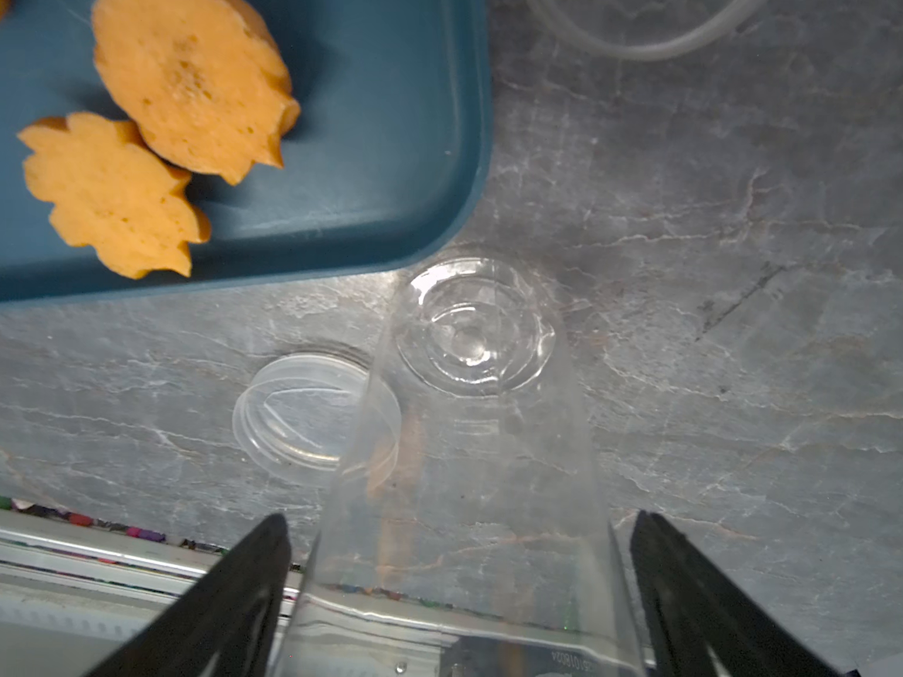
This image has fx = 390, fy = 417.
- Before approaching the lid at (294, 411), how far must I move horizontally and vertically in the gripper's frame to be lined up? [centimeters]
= 7.3 left, 2.3 down
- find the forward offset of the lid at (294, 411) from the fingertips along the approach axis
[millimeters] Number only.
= 72
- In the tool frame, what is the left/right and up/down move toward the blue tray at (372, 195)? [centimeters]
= 2.7 left, 6.5 up
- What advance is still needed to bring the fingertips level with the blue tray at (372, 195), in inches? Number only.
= 2.2
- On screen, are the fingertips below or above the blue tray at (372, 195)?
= below
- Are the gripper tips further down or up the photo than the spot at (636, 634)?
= up
